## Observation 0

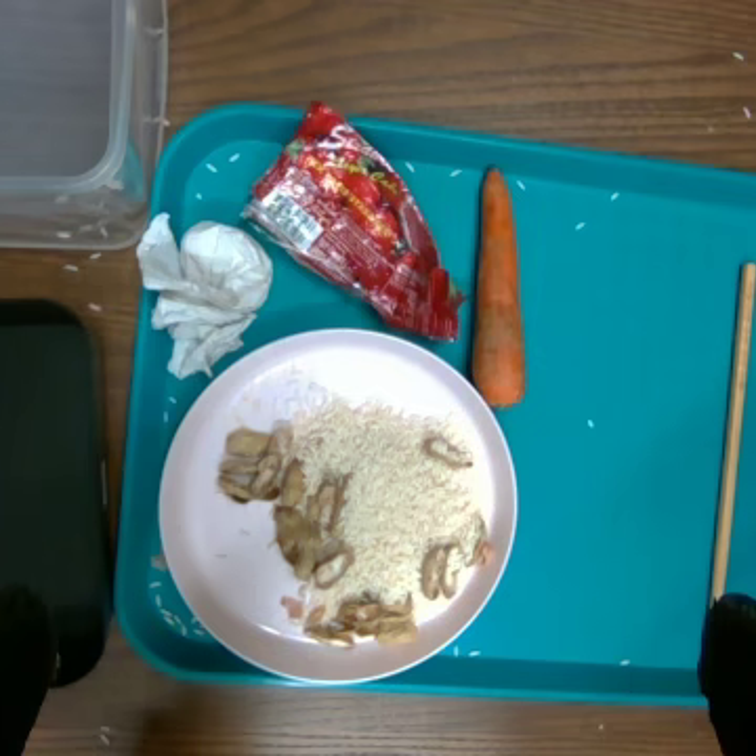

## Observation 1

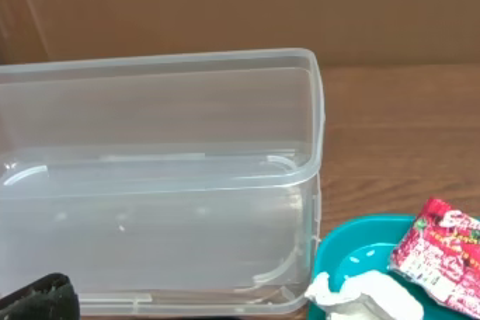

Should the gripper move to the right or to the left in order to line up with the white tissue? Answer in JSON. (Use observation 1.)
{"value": "right"}
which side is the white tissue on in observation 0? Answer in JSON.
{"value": "left"}
